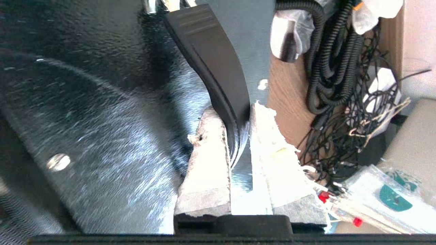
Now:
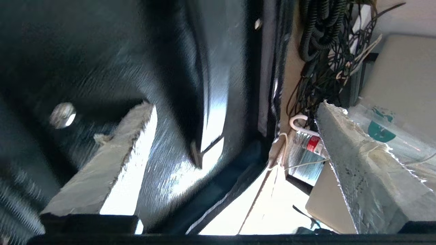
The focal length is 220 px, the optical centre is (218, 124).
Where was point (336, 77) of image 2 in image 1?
[349, 133]
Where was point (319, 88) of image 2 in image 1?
[334, 142]
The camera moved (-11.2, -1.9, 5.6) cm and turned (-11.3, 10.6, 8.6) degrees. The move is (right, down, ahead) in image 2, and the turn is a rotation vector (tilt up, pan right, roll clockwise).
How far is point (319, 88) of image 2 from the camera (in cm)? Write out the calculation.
Match in image 1: (334, 142)
Lens distortion: small
Without the rotation = (334, 142) rotated by (11.3, -10.6, -8.6) degrees = (285, 85)
Parallax in x = 285 − 319 = -34 px
Pixels from centre = 285 − 218 = 67 px
Depth = (focal length × move right − pixels from centre × move ahead) ÷ parallax = (220 × (-11.2) − 67 × 5.6) ÷ (-34) = (-2464 − 375.2) ÷ (-34) = -2839.2 ÷ (-34) = 83.5 cm
